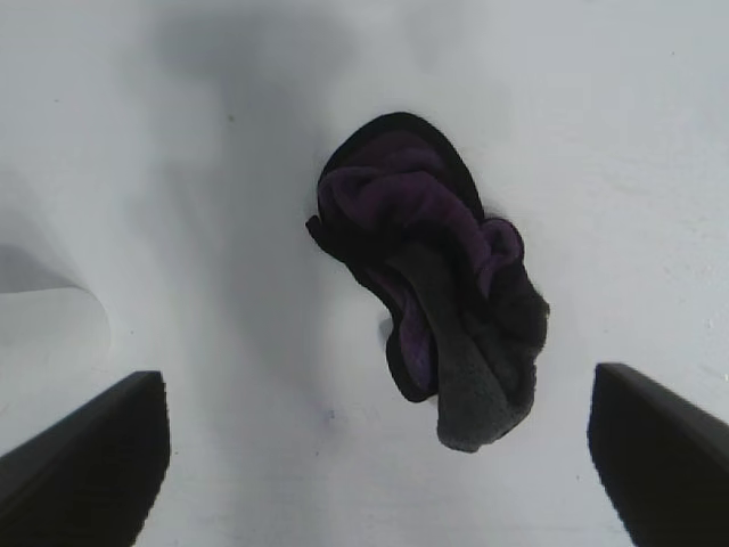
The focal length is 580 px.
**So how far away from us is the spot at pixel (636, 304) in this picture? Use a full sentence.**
The camera sees the spot at pixel (636, 304) at a depth of 24.6 centimetres.

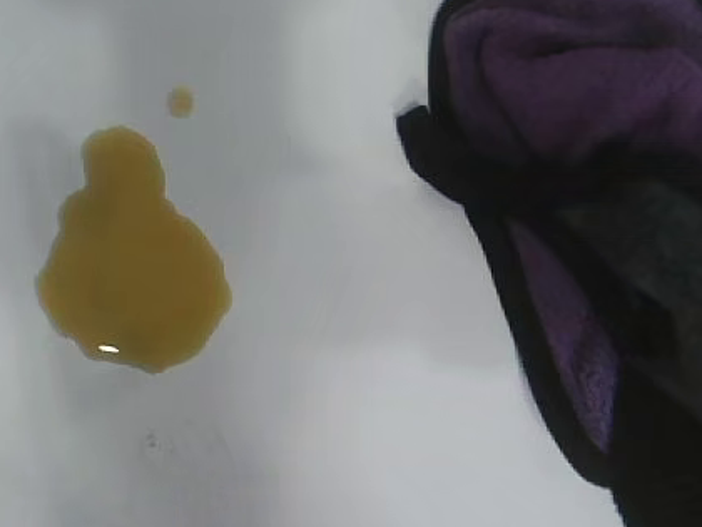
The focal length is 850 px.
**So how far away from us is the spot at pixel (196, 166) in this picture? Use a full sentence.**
The camera sees the spot at pixel (196, 166) at a depth of 26.1 centimetres.

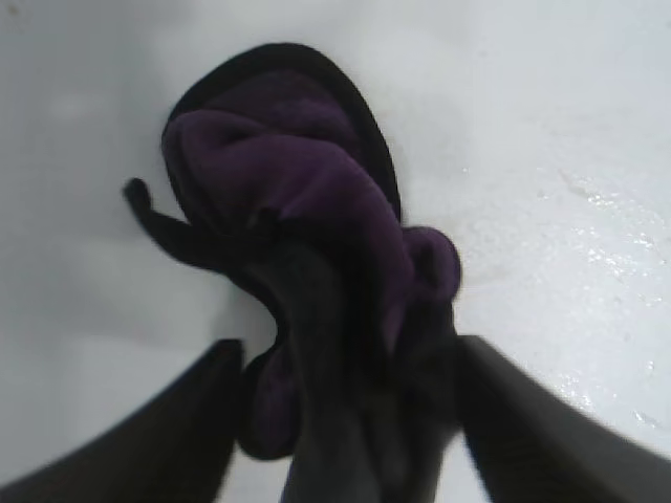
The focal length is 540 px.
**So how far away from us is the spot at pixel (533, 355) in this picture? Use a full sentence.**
The camera sees the spot at pixel (533, 355) at a depth of 18.4 centimetres.

